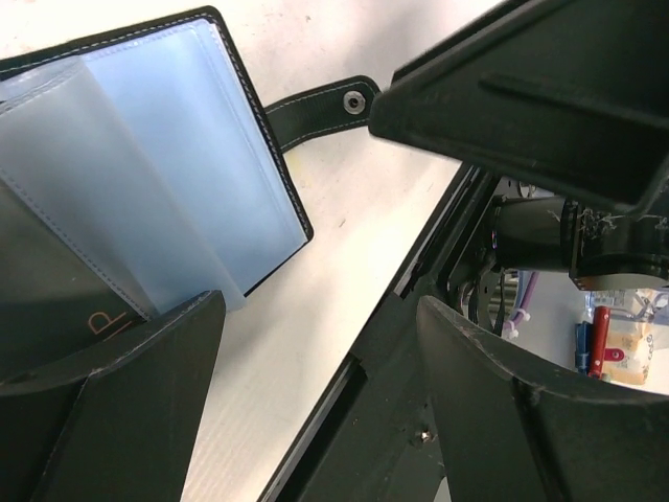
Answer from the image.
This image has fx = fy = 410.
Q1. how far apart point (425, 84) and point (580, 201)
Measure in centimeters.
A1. ~5.5cm

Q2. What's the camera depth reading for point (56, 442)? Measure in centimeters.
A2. ~6.3cm

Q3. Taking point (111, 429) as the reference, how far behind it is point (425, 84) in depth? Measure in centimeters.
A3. ~4.2cm

